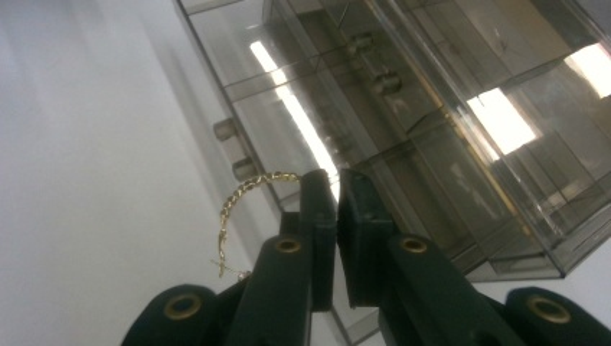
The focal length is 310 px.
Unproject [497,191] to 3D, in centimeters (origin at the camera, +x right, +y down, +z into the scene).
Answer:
(7.9, 0.7, 12.7)

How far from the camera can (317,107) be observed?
0.759ft

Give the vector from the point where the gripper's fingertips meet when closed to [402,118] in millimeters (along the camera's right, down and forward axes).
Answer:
(41, -36, 46)

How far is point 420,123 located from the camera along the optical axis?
5.89 inches

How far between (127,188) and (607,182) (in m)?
0.251

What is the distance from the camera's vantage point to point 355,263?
3.05 inches

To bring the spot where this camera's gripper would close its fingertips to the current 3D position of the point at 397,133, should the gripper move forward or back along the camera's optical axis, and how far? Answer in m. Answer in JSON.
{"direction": "forward", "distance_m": 0.054}

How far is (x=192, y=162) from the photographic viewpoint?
207 millimetres

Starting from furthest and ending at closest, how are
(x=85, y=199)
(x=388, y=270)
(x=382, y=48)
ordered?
(x=85, y=199), (x=382, y=48), (x=388, y=270)

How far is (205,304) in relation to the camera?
0.058 meters

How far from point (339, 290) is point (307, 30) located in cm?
16.9

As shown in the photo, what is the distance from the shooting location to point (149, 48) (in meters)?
0.229

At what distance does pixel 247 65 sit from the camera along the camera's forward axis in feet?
0.795

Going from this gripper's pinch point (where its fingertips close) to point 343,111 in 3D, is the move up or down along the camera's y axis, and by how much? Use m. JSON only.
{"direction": "up", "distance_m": 0.049}

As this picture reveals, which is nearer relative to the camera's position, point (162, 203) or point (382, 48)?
point (382, 48)

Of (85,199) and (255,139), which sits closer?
(85,199)

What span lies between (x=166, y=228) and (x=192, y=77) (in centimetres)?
11.2

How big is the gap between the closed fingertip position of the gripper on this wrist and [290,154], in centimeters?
11.5

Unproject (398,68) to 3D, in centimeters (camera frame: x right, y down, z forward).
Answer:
(4.5, -5.0, 14.8)

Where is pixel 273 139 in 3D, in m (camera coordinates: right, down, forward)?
(-0.022, -0.025, 0.225)

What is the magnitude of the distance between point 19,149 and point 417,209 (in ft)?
0.777

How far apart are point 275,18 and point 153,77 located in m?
0.100

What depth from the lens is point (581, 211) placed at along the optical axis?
130 mm

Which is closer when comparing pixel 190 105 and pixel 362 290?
pixel 362 290

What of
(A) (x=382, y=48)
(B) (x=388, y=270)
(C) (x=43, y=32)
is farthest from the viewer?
(C) (x=43, y=32)

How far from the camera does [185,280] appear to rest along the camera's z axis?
0.595ft

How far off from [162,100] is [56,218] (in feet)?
0.316
